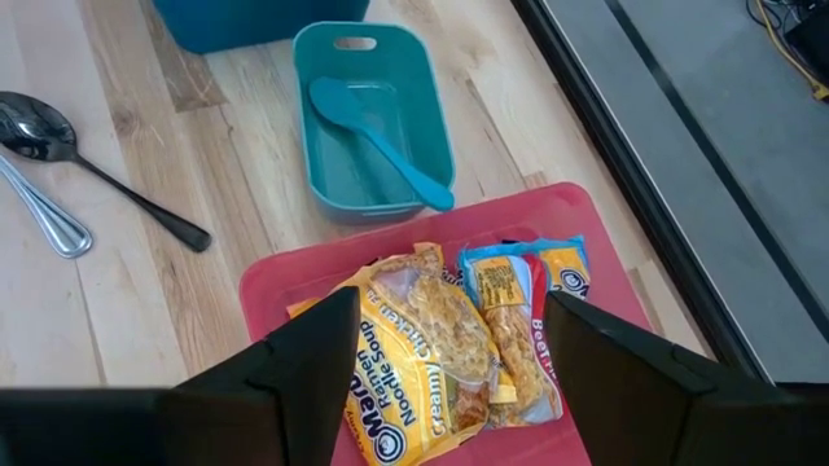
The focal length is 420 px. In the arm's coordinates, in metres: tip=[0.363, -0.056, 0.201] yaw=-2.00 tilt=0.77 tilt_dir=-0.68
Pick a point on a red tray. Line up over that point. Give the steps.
Red tray: at (609, 280)
Spot straight below the gripper: (367, 361)
Gap right in the image ≈ 0.178 m
Gap up in the image ≈ 0.062 m
Image right, in the arm's axes = (cos(yaw), sin(yaw)) = (cos(-2.00), sin(-2.00)) = (-0.416, -0.909)
Image up, in the arm's axes = (-sin(yaw), cos(yaw)) = (0.909, -0.416)
Move = gap right × image right + gap up × image up = 0.178 × (-0.416, -0.909) + 0.062 × (0.909, -0.416) = (-0.018, -0.188) m
Target = tip + move = (0.363, -0.056) + (-0.018, -0.188) = (0.345, -0.244) m
Distance to move = √((-0.018)² + (-0.188)²) = 0.189 m
Already lined up (within 0.02 m)? 0.189 ≥ 0.02, so no
